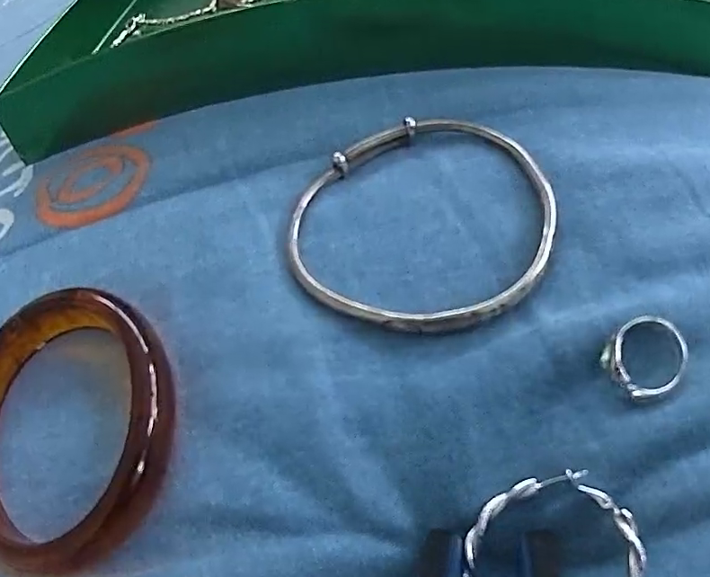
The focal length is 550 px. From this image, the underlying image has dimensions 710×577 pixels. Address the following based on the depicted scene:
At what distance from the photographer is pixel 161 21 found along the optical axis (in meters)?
0.250

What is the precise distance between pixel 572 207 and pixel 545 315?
0.117ft

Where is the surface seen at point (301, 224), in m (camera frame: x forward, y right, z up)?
(0.151, -0.015, 0.018)

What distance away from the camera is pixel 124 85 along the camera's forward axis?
0.183 m

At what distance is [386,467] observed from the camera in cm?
11.0

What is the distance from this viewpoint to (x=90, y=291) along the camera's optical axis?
14.0 cm

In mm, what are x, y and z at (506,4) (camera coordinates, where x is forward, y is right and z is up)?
(163, 43, 97)

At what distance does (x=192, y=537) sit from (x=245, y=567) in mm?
15

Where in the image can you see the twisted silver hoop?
[554, 562]

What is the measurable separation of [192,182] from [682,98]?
0.546ft

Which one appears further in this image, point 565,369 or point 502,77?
point 502,77

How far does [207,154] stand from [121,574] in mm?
126

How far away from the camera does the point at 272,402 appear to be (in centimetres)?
12.3

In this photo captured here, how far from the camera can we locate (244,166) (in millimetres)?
169

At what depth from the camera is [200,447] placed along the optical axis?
0.121 meters

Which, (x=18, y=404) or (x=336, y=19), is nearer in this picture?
(x=18, y=404)

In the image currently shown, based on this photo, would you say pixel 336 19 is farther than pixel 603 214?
Yes

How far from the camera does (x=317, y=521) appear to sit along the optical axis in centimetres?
10.7
